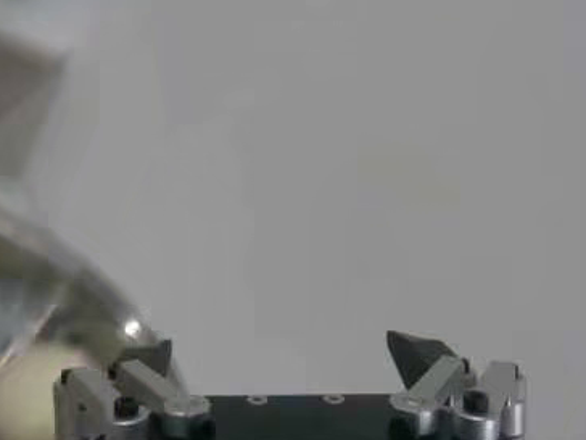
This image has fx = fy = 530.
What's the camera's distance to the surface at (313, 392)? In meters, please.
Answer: 0.516 meters
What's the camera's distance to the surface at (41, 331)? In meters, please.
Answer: 0.359 meters
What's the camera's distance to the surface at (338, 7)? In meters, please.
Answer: 0.588 meters
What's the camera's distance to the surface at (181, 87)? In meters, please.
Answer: 0.685 meters
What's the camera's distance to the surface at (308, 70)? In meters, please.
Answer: 0.593 meters
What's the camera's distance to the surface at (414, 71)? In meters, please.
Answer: 0.531 meters
